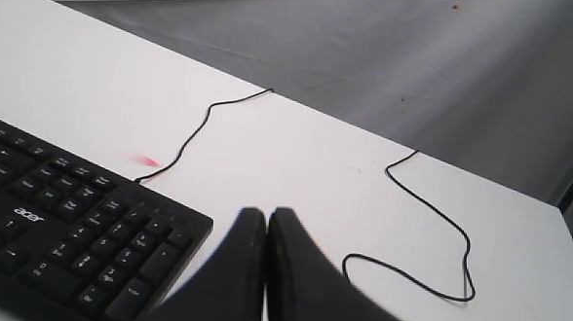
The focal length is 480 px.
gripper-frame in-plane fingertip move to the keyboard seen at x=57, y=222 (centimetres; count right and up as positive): -14, -10
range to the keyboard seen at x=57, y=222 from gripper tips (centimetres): 27
